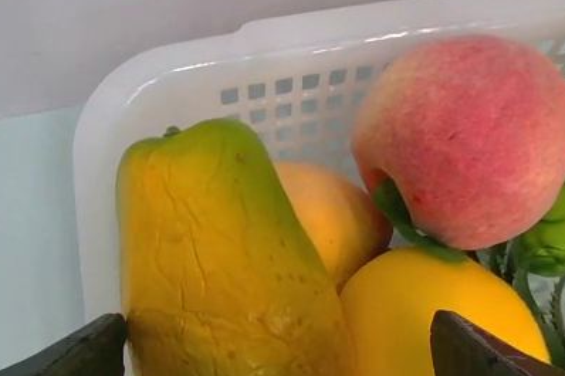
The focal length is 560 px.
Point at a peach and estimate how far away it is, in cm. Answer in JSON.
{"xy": [467, 121], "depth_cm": 16.4}
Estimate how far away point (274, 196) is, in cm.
15.5
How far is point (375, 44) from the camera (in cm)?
19.9
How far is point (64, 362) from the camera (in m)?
0.11
